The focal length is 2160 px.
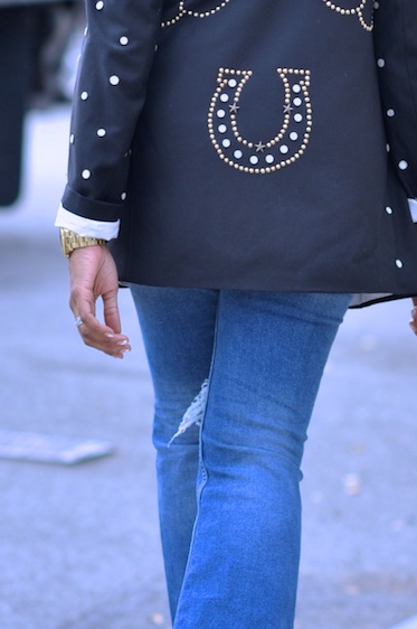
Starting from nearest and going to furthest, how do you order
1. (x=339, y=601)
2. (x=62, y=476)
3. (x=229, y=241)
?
(x=229, y=241) → (x=339, y=601) → (x=62, y=476)

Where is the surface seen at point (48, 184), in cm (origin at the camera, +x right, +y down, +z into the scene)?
(-89, -73, 1208)

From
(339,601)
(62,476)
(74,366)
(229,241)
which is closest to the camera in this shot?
(229,241)

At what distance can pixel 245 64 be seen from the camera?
9.90 feet

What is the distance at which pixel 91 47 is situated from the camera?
300cm

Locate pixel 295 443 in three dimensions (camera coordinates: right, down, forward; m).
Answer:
(0.13, 0.19, 3.18)

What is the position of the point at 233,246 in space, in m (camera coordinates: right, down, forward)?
(0.03, -0.09, 3.02)

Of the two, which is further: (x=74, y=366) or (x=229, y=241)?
(x=74, y=366)

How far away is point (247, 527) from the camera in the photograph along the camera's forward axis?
3099 mm

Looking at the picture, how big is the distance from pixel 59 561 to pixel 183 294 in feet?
6.89

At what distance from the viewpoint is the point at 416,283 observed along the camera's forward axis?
3.19m

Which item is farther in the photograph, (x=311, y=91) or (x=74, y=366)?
(x=74, y=366)

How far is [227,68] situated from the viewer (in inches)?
119

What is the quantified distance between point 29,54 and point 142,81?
6.86 metres

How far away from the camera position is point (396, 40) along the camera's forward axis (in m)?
3.11

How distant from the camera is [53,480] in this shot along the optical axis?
5797mm

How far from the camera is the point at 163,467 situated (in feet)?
10.7

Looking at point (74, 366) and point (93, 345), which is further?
point (74, 366)

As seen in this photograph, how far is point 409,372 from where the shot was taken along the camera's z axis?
24.2 feet

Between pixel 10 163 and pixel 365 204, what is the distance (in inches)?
262

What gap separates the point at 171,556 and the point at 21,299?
5.14m

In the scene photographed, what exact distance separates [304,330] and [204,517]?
305 mm

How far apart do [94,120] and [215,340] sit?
0.38 m
